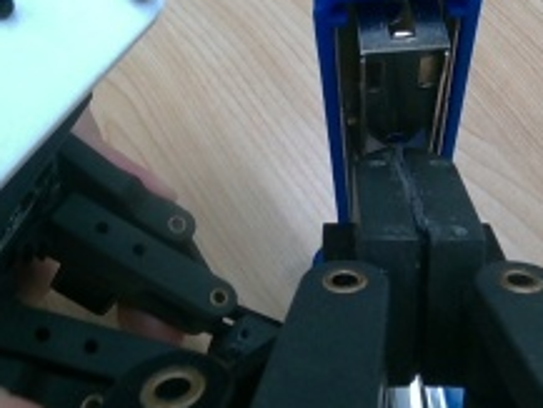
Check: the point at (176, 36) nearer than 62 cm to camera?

Yes.

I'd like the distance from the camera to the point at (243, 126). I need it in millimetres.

About 238 mm.

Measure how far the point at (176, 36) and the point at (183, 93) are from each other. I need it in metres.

About 0.039 m.

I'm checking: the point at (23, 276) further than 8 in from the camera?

No.

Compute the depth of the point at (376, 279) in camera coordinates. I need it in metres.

About 0.070 m.

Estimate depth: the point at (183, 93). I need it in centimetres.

About 25.3 cm.

